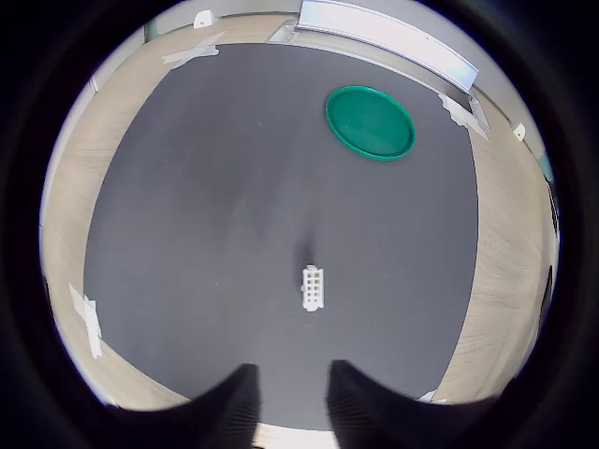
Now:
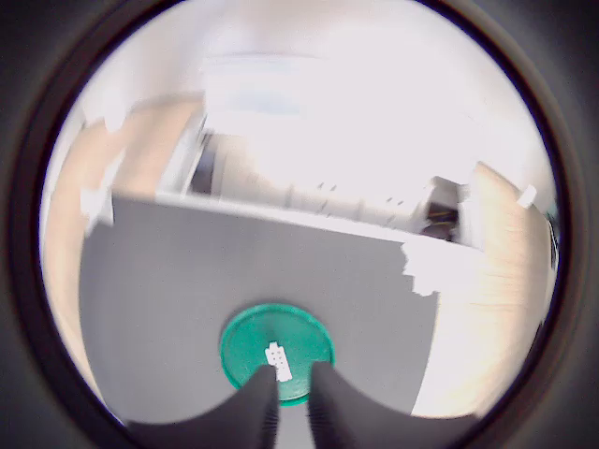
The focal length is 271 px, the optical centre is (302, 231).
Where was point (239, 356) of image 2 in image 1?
[340, 116]
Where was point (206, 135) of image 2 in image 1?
[300, 28]
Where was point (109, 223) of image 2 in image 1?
[213, 55]
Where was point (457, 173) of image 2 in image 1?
[465, 85]
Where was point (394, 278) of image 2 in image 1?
[437, 106]
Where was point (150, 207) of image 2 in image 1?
[261, 46]
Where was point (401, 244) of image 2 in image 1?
[438, 94]
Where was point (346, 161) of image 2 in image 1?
[394, 58]
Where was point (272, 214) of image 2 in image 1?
[358, 57]
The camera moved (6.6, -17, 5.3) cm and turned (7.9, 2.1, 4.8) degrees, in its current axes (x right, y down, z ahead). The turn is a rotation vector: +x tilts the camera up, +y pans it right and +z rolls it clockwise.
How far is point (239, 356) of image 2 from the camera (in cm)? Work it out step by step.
Same point in image 1: (340, 116)
Lens distortion: too large to triangulate
Depth ≈ 17.4 cm
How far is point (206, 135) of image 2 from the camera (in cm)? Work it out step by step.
Same point in image 1: (300, 28)
Lens distortion: too large to triangulate
Depth ≈ 25.9 cm
